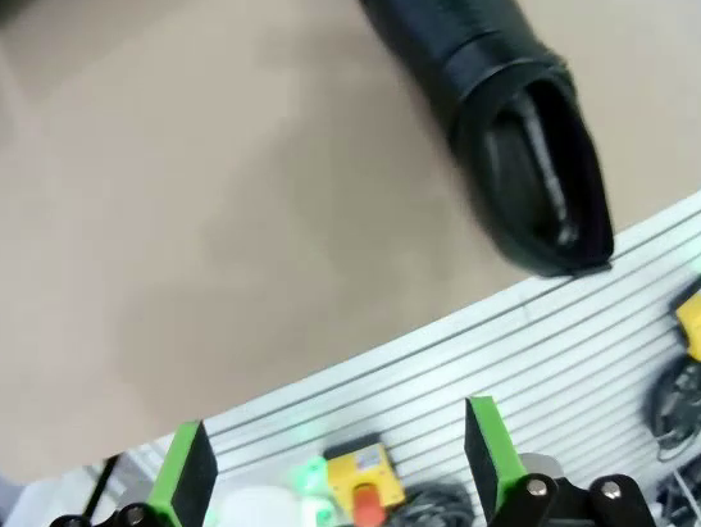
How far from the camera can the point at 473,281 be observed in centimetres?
32.8

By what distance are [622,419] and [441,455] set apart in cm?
28.7

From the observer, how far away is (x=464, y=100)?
0.202m

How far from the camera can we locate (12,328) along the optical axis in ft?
1.019

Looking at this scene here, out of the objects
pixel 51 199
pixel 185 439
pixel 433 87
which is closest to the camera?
pixel 185 439

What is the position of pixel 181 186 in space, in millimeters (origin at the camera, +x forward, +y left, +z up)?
(287, 110, 51)

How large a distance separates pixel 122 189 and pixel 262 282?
116 mm

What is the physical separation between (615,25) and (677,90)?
7.7 centimetres

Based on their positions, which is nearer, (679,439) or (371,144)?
(371,144)

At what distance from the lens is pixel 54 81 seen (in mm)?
252

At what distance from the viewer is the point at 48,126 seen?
262 millimetres

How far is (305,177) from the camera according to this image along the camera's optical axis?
29.3 centimetres

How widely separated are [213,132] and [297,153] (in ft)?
0.183

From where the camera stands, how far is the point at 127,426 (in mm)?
351

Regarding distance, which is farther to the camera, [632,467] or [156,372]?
[632,467]

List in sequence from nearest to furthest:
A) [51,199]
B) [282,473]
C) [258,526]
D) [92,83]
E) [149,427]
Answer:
1. [92,83]
2. [51,199]
3. [149,427]
4. [258,526]
5. [282,473]

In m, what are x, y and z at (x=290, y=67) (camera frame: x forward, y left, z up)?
(0.269, 0.036, 0.122)

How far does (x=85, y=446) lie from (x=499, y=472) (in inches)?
15.71

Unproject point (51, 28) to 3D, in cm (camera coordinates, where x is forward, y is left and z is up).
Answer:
(23.9, 19.8, 16.3)

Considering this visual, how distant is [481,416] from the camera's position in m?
0.122

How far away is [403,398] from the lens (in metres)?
0.528

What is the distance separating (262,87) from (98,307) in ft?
0.651

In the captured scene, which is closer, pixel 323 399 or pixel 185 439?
pixel 185 439
